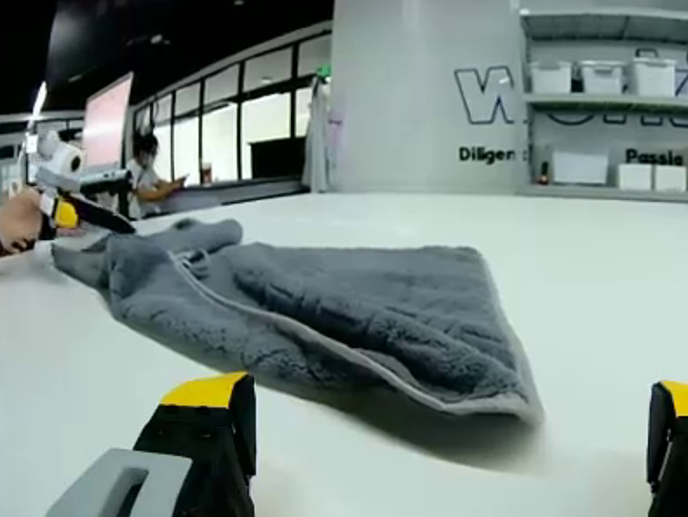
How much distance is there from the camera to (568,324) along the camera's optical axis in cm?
20.0

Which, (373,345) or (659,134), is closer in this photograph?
(373,345)

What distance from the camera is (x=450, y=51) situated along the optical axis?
8.159ft

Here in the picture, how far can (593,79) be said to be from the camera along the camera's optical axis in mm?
1603

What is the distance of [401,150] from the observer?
108.58 inches

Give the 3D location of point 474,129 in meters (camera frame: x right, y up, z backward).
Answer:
(0.961, 0.976, -2.537)

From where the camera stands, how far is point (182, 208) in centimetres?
271.9

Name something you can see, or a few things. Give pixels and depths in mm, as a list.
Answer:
- wall shelves (633, 105): 1548 mm

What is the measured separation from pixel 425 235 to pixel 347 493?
17.02 inches

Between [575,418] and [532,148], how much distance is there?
104.46 inches

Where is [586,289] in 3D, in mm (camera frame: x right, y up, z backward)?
(191, -30, -250)

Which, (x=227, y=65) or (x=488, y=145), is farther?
(x=227, y=65)

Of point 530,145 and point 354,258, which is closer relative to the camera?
point 354,258

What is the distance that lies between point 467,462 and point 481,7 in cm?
310.3

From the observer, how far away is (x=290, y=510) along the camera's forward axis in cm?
10.1

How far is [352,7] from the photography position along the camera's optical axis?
2.677 meters

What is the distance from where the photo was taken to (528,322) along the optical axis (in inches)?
8.45

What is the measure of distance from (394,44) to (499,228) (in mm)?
2620
